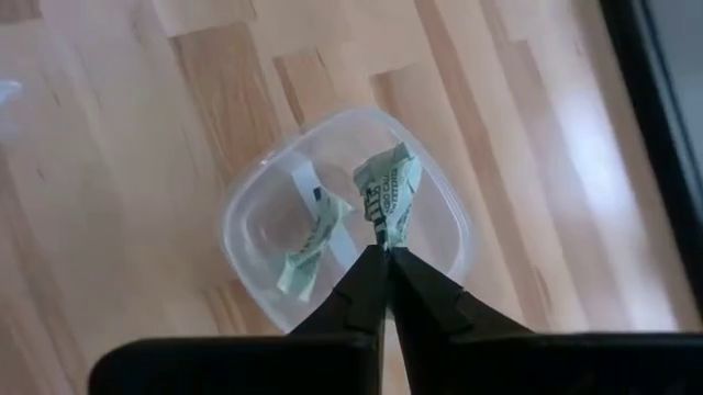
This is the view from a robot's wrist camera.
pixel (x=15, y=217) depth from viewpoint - 148 millimeters.
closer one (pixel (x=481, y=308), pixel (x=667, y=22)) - Pixel (x=481, y=308).
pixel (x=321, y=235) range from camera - 173 millimeters.
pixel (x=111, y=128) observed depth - 159 millimeters.
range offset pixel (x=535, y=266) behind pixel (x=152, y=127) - 57 millimeters.
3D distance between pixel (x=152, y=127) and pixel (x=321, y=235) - 93 millimeters.
